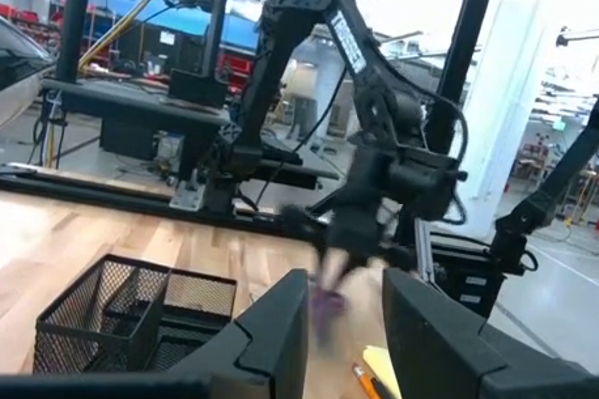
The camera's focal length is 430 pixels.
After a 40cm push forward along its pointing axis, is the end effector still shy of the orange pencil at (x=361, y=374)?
no
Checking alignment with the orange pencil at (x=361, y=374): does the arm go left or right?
To line up with the orange pencil at (x=361, y=374), the gripper must shift right.
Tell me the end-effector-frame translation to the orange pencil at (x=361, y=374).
The hand-frame displacement from the fingertips to the orange pencil at (x=361, y=374) is 3.4cm right, 19.6cm down and 19.6cm forward.
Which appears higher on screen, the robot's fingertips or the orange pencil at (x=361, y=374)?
The robot's fingertips are higher in the camera image.
